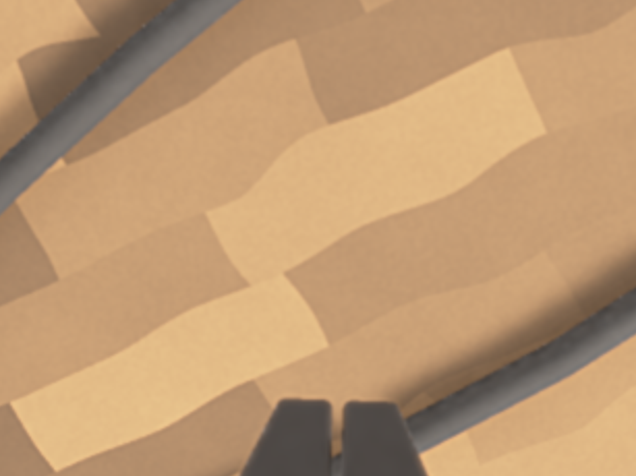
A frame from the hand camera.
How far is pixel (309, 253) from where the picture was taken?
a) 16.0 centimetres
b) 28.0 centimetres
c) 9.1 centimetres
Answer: a
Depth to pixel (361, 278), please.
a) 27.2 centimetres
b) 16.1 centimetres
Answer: b
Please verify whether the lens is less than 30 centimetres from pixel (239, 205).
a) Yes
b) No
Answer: a
